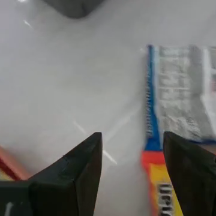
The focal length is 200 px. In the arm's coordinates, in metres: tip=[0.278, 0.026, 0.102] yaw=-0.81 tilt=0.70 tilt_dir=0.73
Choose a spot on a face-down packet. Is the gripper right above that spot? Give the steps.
Face-down packet: at (198, 95)
Spot straight below the gripper: (123, 161)
Error right in the image ≈ 0.077 m
Error up in the image ≈ 0.062 m
Image right, in the arm's axes = (cos(yaw), sin(yaw)) = (cos(-0.81), sin(-0.81)) = (0.689, -0.724)
Image up, in the arm's axes = (-sin(yaw), cos(yaw)) = (0.724, 0.689)
Move = error right · image right + error up · image up = 0.077 · (0.689, -0.724) + 0.062 · (0.724, 0.689) = (0.098, -0.013) m
Goal = tip + move = (0.278, 0.026) + (0.098, -0.013) = (0.376, 0.013) m
Length of the move = √(0.098² + (-0.013)²) = 0.099 m
Lined up (within 0.02 m)? 0.099 ≥ 0.02, so no
